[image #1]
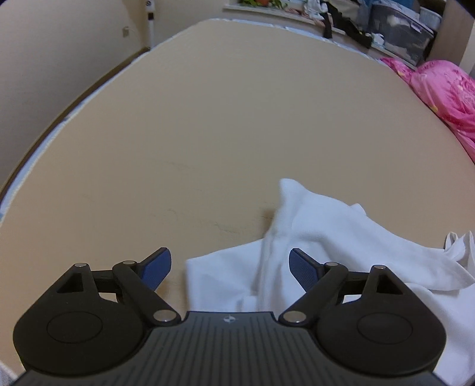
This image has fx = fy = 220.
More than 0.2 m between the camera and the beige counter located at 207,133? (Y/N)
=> Y
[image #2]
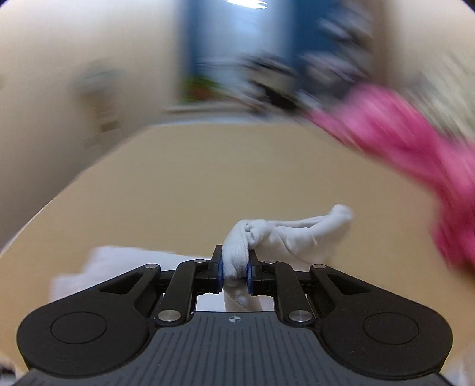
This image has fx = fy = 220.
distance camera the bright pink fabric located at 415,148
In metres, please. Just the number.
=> 0.739
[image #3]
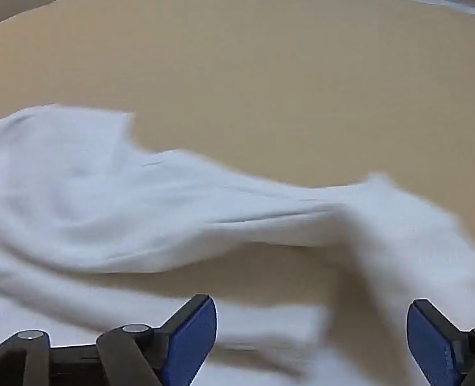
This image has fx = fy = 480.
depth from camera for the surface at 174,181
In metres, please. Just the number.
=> 0.382
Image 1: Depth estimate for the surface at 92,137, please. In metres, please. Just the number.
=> 0.310
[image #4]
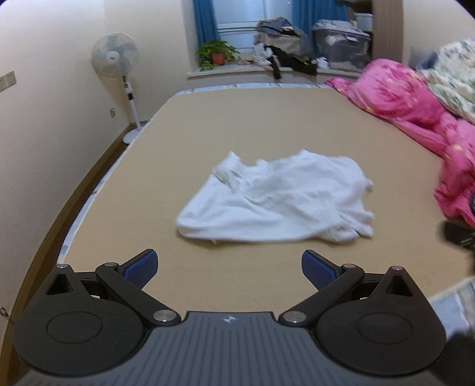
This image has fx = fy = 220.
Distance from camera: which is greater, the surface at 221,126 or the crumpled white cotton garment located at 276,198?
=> surface at 221,126
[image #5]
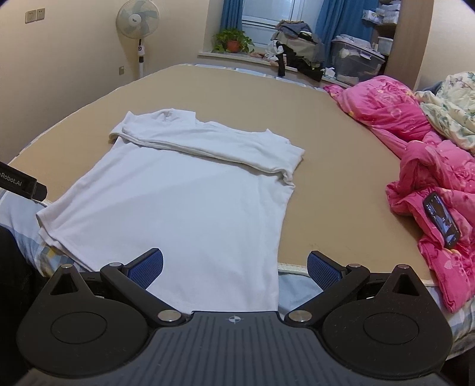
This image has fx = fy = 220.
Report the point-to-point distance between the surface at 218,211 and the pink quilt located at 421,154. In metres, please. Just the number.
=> 0.542
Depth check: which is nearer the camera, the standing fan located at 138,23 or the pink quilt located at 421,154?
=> pink quilt
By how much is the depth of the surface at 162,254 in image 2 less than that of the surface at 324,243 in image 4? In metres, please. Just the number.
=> 0.092
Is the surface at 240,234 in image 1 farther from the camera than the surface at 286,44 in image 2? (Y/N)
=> N
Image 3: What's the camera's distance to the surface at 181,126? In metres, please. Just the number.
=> 0.510
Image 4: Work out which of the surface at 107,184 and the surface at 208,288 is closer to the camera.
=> surface at 208,288
